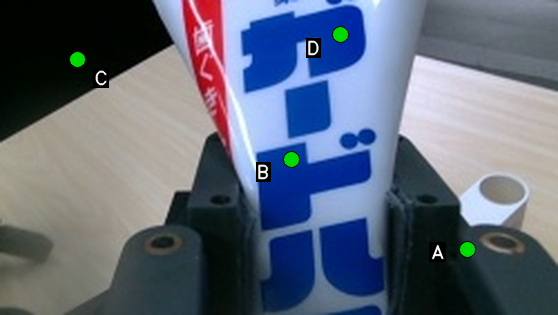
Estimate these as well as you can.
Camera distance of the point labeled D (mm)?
~75 mm
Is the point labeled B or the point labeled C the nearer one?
the point labeled B
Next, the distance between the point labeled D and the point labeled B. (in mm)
~21 mm
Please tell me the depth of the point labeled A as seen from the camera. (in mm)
~71 mm
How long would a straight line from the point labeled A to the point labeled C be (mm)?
~1022 mm
